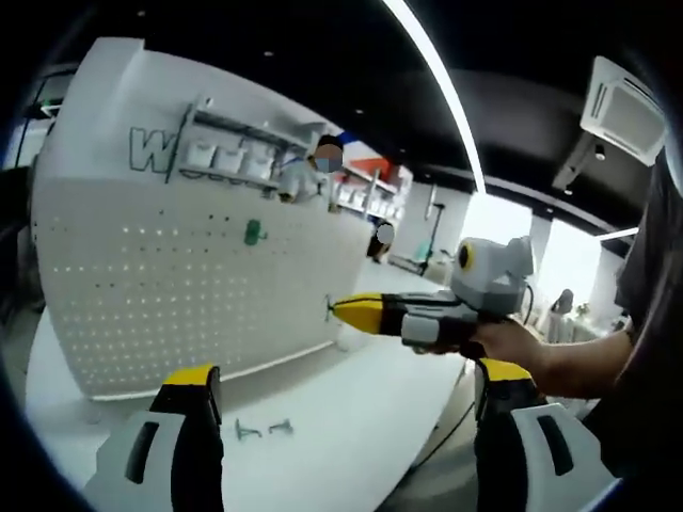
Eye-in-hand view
The estimated depth of the spot at <348, 313> from the camera is 20 cm.
The depth of the spot at <438, 168> is 440 cm.
In this image, the depth of the spot at <362, 189> is roughly 388 cm.
